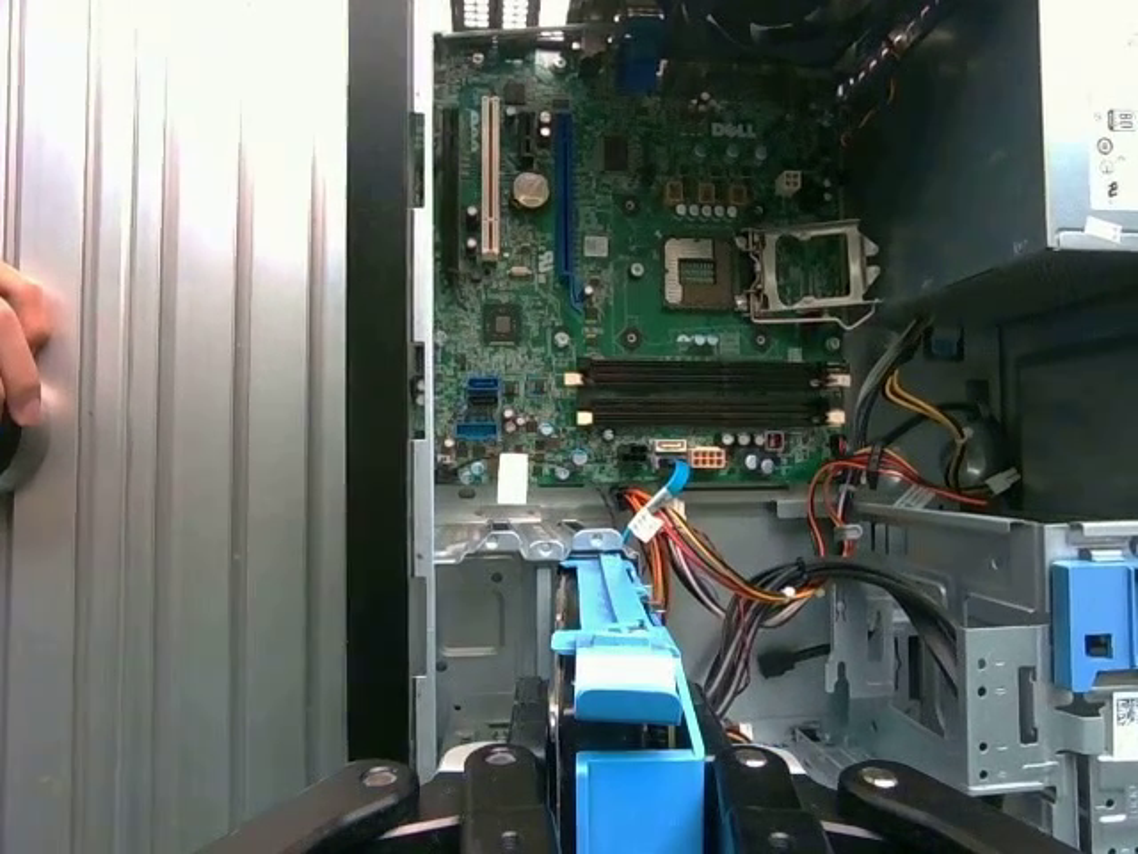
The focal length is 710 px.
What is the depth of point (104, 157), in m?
0.378
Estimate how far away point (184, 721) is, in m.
0.375
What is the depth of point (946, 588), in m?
0.314
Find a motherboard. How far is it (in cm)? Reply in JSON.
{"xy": [653, 274], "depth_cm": 39.3}
